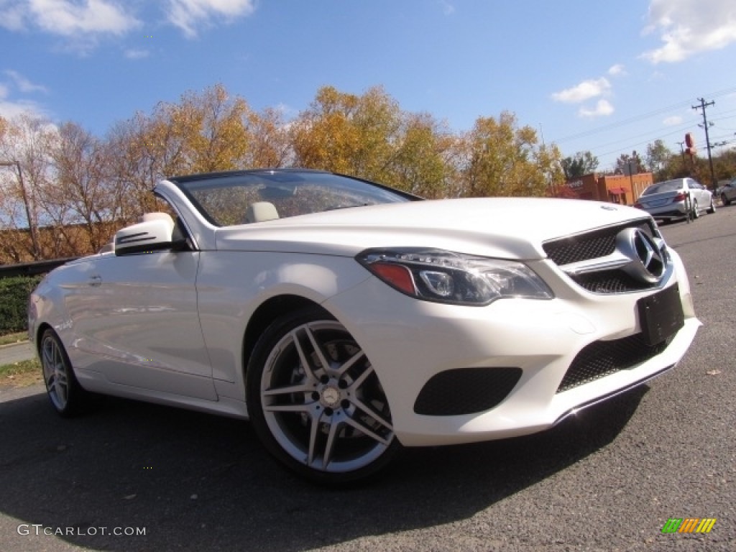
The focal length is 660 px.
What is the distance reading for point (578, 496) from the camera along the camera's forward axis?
98.7 inches

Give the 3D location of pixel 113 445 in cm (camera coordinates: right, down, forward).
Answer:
(-160, 107, 411)

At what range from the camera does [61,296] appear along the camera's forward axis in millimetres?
4699

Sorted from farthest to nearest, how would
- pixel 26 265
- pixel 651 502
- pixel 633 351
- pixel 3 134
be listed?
pixel 3 134 > pixel 26 265 > pixel 633 351 > pixel 651 502

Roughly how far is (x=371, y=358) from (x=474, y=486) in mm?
724

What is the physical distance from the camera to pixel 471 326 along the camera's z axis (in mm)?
2412

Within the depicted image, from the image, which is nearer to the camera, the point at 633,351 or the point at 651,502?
the point at 651,502

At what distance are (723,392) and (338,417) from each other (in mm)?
2094

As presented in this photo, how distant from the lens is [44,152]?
28.6 m

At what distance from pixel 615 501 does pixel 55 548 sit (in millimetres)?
2250

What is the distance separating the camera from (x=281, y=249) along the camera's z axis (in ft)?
9.75

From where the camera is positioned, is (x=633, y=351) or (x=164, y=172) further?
(x=164, y=172)

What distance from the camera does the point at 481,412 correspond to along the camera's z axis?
2496 mm

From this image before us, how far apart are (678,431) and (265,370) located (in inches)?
74.9

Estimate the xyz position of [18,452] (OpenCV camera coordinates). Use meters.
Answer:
(-2.28, 1.15, 4.28)

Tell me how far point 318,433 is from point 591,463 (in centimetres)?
118

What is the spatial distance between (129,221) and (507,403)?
96.6 ft

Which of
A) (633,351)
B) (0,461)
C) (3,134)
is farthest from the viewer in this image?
(3,134)

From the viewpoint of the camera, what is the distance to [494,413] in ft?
8.15

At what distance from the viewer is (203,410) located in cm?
345

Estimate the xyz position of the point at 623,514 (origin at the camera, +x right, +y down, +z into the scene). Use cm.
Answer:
(91, 85, 233)

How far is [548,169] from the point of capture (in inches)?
2378

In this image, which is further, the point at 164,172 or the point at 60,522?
the point at 164,172
